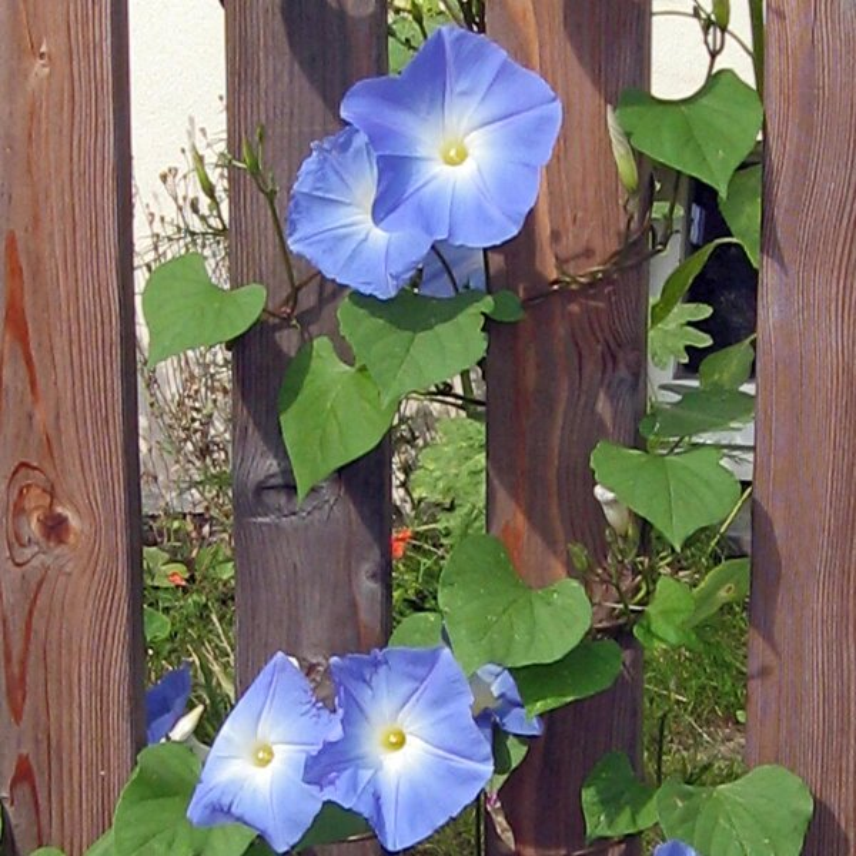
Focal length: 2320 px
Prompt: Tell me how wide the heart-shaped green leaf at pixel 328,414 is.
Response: 4.2 centimeters.

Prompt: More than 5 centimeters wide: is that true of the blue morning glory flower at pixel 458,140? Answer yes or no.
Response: Yes.

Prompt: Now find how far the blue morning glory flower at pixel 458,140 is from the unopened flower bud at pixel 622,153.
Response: 6.2 centimeters.

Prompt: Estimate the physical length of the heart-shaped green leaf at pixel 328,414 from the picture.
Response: 6.0 centimeters.

